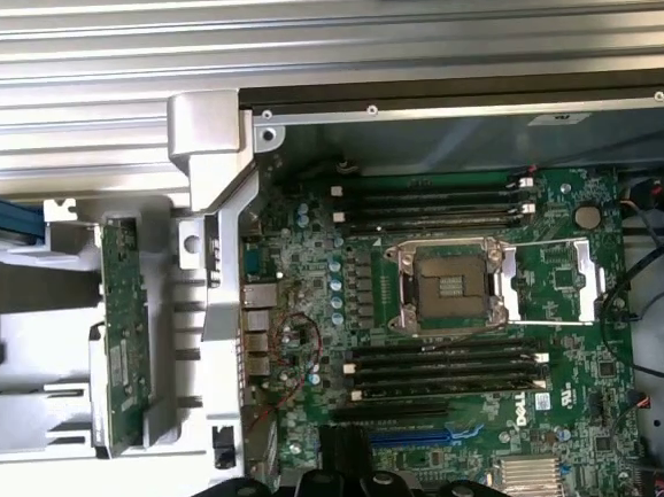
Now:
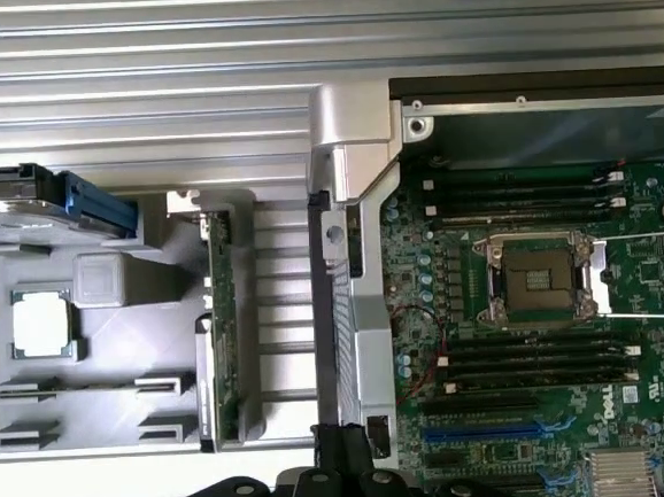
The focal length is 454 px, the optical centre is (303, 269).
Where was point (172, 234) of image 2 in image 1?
[87, 241]
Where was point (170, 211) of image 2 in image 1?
[48, 220]
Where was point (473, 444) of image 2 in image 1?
[384, 452]
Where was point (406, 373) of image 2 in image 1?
[314, 380]
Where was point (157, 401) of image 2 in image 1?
[71, 406]
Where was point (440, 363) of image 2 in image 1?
[346, 370]
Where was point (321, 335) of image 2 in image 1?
hidden
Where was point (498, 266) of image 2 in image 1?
[410, 273]
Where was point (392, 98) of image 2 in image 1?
[242, 107]
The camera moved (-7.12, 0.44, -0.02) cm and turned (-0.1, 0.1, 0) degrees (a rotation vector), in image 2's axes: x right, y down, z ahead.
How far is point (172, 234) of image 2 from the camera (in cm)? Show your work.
Same point in image 1: (87, 241)
Lens distortion: small
With the camera's turn undone = (87, 241) rotated by (0.1, -0.1, 0) degrees = (86, 240)
Shift in x = 86 − 172 = -86 px
Pixels from centre = 86 − 303 = -217 px
Depth = (focal length × move right − pixels from centre × move ahead) / shift = (454 × (-7.12) − (-217) × (-0.02)) / (-86) = (-3232.48 − 4.34) / (-86) = -3236.82 / (-86) = 37.6 cm
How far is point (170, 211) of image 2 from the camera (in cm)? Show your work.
Same point in image 1: (48, 220)
Lens distortion: small
With the camera's turn undone = (48, 220) rotated by (0.1, -0.1, 0) degrees = (47, 219)
Shift in x = 47 − 170 = -123 px
Pixels from centre = 47 − 303 = -256 px
Depth = (focal length × move right − pixels from centre × move ahead) / shift = (454 × (-7.12) − (-256) × (-0.02)) / (-123) = (-3232.48 − 5.12) / (-123) = -3237.6 / (-123) = 26.3 cm
